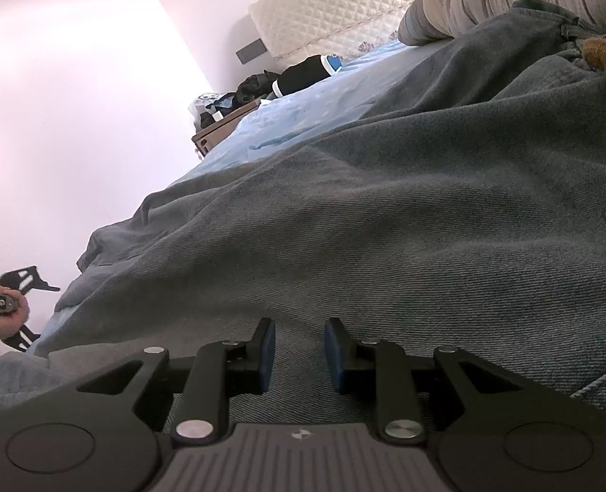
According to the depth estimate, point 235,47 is 5.7 feet from the camera.
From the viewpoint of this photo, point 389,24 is 4.5 feet away.
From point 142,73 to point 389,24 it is 3.9 feet.
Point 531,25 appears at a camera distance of 0.7 feet.
